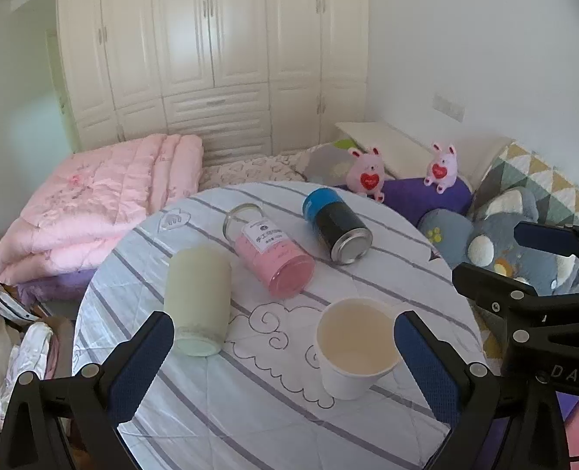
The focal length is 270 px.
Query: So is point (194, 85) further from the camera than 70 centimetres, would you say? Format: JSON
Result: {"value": true}
